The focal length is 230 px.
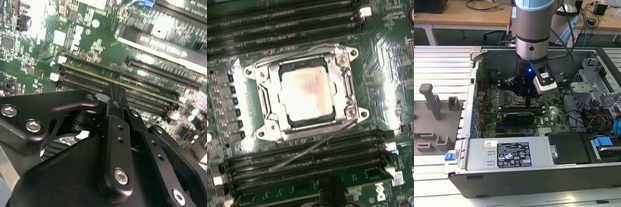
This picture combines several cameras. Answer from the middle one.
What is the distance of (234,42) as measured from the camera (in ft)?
0.662

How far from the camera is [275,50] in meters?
0.203

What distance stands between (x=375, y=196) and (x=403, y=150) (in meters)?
0.051

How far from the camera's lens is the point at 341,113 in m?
0.201

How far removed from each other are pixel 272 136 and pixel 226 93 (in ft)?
0.180

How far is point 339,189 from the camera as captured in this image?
13.8 cm

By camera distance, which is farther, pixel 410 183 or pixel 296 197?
pixel 410 183

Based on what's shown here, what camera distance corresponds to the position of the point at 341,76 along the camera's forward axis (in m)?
0.200

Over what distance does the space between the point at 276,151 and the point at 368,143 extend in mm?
85

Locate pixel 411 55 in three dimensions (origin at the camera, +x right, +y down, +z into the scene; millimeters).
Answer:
(94, -45, 206)

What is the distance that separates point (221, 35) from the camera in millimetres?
201

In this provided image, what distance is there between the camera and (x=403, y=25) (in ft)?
0.671

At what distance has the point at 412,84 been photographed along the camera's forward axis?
0.208 meters

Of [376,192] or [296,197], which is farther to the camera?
[376,192]

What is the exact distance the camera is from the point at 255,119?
207 mm

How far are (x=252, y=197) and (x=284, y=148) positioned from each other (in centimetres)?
5.0

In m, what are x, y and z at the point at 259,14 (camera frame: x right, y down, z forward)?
(-0.044, -0.078, 0.201)

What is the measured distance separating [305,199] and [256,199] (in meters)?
0.045

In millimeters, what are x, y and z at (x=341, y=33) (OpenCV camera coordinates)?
(28, -63, 203)

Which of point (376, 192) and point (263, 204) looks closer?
point (263, 204)

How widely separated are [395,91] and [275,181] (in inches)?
5.43
